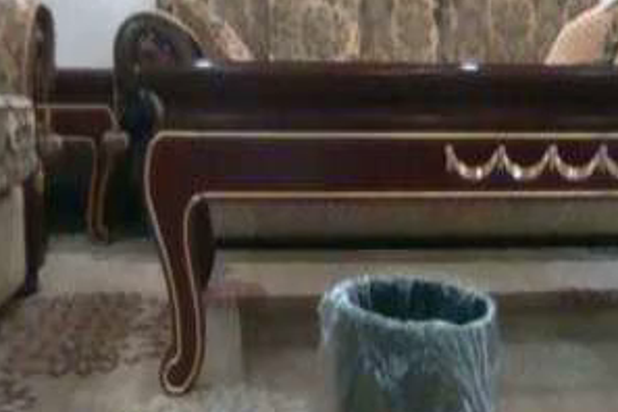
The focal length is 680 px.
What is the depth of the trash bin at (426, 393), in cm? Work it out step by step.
Real span ≈ 20.2 cm
Edges: (333, 399), (493, 390)
Apparent span = √((493 − 333)² + (399 − 390)²) = 160 px
Distance from the camera = focal length × real span / apparent span = 680 × 20.2 / 160 = 85.8 cm
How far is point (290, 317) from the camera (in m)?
1.819
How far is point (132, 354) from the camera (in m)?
1.558
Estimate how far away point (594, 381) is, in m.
1.428
